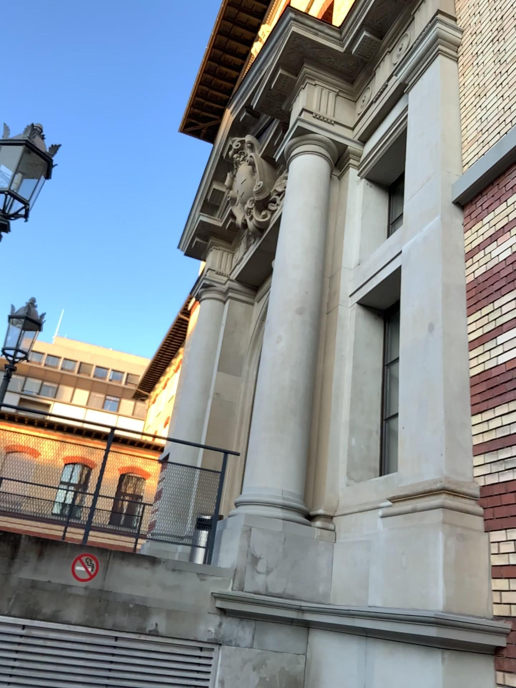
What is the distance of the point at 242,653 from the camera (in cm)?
450

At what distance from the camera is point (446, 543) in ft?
11.5

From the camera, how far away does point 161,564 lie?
449 centimetres

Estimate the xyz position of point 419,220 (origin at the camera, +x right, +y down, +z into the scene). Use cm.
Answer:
(139, -100, 493)

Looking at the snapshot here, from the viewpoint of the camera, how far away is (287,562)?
4.91m

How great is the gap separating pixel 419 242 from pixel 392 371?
110 cm

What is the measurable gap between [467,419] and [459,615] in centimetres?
126

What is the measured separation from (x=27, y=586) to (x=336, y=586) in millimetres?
2331

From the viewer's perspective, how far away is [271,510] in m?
5.00

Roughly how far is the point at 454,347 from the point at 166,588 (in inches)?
112

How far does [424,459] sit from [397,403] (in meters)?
0.66

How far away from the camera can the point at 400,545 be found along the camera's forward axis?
3.74 metres

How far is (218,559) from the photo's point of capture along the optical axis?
15.5ft

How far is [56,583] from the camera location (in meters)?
4.18

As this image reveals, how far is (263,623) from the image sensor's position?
4.61 m

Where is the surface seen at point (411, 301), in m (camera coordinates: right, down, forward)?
(1.25, -0.29, 4.65)

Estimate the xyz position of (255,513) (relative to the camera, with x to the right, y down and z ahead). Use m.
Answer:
(-0.01, 1.52, 4.95)
